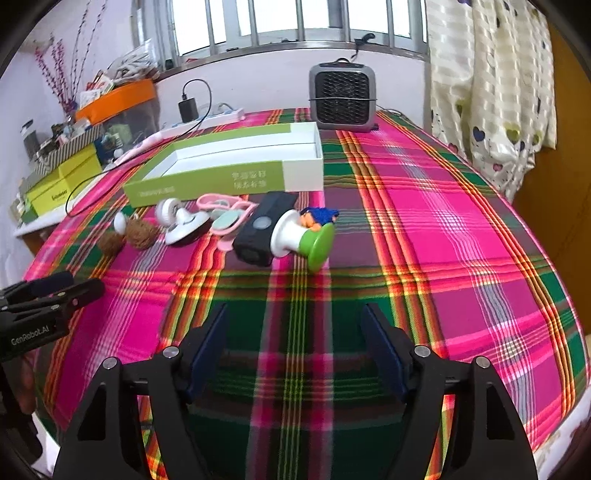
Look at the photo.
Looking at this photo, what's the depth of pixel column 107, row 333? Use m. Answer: About 0.118 m
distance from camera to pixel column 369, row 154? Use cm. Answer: About 28.2 cm
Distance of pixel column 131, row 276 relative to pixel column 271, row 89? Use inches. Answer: About 25.8 in
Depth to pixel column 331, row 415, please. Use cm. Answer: About 8.4 cm
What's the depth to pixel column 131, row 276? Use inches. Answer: About 6.2 in
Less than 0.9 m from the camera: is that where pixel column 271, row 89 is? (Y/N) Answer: Y
